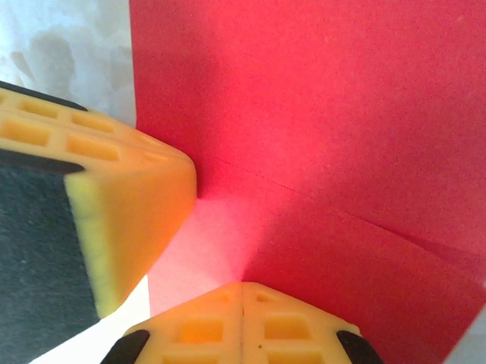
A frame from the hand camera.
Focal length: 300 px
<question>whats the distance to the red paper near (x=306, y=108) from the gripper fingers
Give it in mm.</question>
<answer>61</answer>
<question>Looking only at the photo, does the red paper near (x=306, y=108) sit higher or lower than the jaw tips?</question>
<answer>higher</answer>
